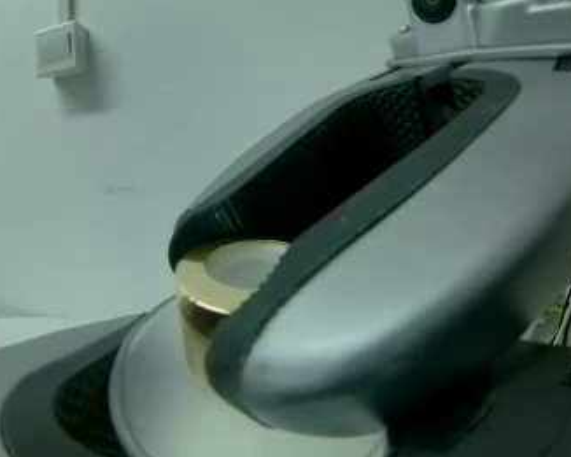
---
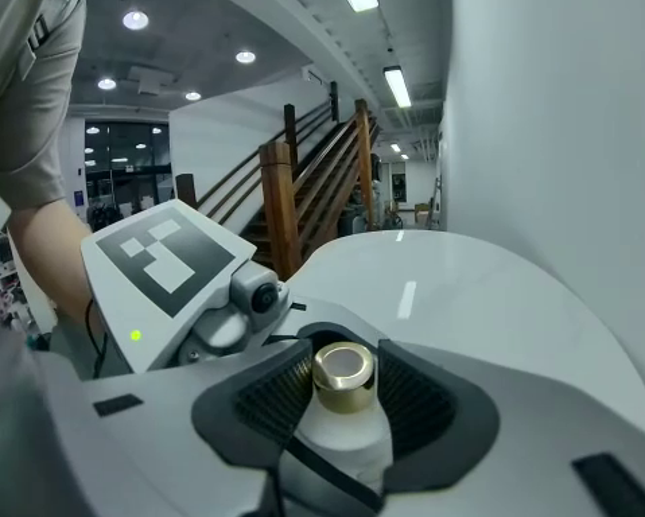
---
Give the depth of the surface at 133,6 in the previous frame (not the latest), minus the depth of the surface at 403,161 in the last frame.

-323.7 cm

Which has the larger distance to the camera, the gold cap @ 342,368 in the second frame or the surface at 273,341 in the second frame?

the surface at 273,341 in the second frame

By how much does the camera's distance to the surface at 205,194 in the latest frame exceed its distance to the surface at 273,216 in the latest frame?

91.5 cm

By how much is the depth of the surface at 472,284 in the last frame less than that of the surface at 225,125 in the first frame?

7.4 cm

